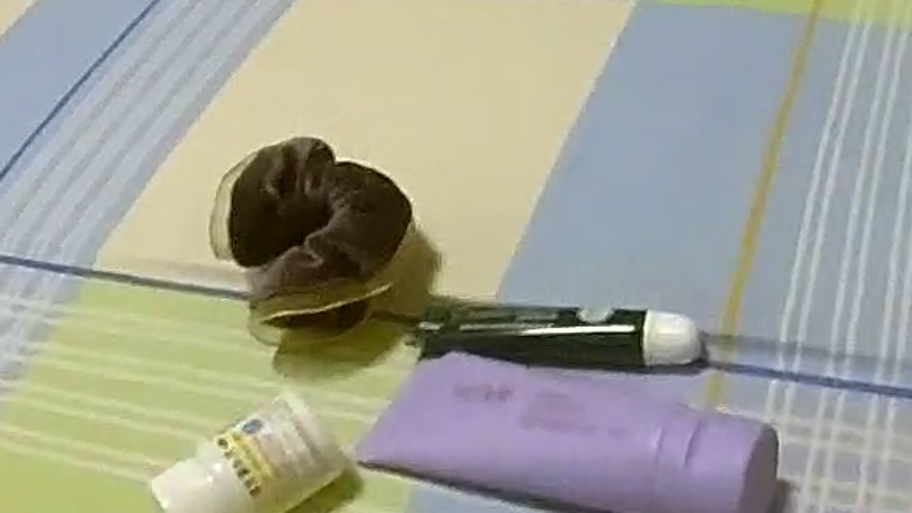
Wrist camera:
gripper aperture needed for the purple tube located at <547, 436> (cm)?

3.4

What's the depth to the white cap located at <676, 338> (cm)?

31.6

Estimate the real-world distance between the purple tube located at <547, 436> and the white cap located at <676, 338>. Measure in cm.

5.2

